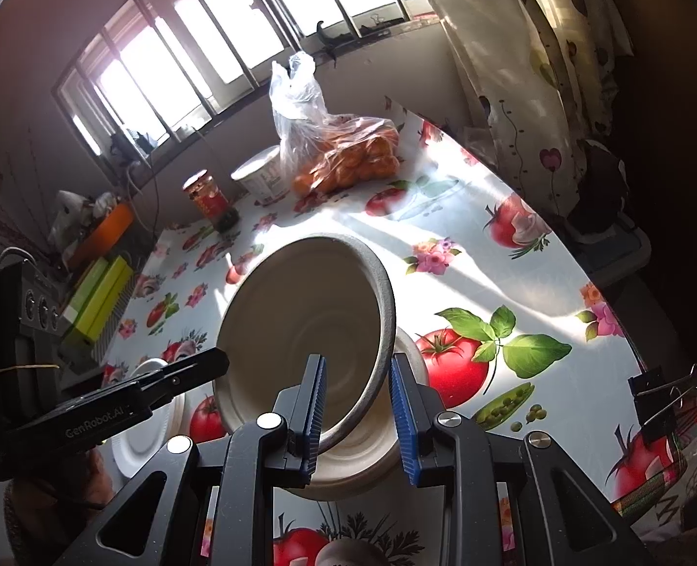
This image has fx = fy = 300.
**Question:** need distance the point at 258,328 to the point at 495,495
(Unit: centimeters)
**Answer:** Around 18.0cm

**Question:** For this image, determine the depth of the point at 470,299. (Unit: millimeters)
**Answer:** Around 239mm

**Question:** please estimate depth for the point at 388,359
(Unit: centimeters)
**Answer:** Around 12.0cm

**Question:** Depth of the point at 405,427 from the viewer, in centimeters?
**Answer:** Around 8.1cm

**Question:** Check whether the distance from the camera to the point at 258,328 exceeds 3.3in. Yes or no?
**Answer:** Yes

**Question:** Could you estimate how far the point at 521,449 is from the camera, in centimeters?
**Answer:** Around 6.4cm

